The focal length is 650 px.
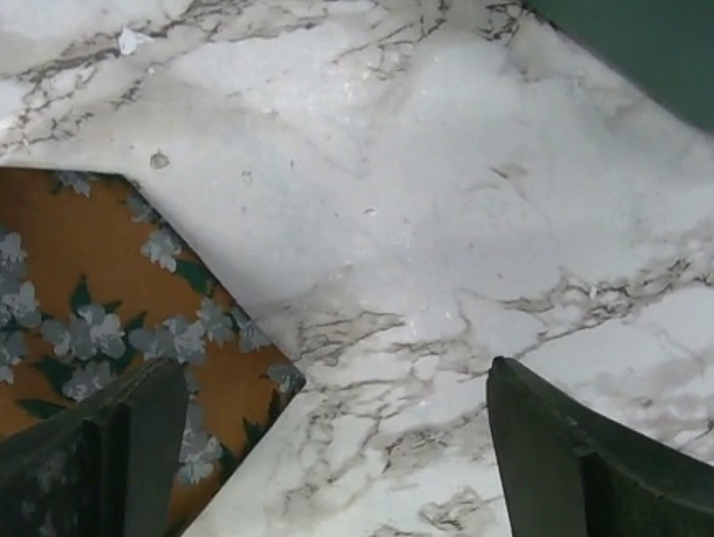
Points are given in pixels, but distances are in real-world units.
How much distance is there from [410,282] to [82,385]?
0.12m

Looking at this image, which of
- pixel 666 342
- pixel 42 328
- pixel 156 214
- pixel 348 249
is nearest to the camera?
pixel 42 328

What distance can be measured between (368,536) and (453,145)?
0.15 meters

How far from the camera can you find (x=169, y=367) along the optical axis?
140 millimetres

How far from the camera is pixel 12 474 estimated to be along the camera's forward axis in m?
0.08

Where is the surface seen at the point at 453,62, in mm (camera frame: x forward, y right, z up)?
(230, 34, 72)

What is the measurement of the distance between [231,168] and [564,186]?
0.407 feet

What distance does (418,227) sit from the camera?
237 millimetres

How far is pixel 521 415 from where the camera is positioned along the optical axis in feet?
0.39

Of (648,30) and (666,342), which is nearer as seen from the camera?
(648,30)

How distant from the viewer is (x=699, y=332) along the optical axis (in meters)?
0.27

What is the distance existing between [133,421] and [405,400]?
146mm

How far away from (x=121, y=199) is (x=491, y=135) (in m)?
0.13

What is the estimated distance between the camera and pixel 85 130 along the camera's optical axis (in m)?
0.21

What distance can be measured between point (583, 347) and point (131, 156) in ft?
0.61

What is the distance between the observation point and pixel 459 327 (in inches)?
9.73

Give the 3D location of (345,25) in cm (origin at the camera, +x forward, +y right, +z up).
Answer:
(22.0, -0.4, 8.1)

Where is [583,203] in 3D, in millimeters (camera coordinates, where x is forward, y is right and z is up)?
(251, 87, 25)

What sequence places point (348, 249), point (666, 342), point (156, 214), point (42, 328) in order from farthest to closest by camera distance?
point (666, 342) → point (348, 249) → point (156, 214) → point (42, 328)

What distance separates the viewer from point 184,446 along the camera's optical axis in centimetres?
19.8

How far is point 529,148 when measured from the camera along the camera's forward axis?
24.2 cm

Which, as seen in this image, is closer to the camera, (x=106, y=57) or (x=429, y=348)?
(x=106, y=57)
